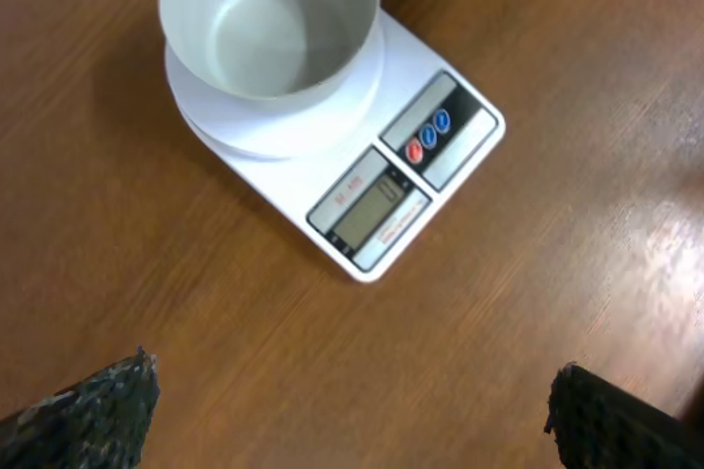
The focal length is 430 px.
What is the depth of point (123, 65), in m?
0.32
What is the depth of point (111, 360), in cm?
28.4
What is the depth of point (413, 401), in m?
0.28
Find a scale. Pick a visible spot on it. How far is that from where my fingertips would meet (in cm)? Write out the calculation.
Where the fingertips would meet: at (356, 385), depth ≈ 9.5 cm
Scale: at (357, 162), depth ≈ 28.2 cm
Forward = object depth − fingertip depth = 28.2 − 9.5 = 18.7 cm
Right of the fingertips ≈ -0.1 cm
Down from the fingertips ≈ -8.3 cm
Distance = √(forward² + right² + down²) = √(18.7² + (-0.1)² + (-8.3)²) = 20.5 cm
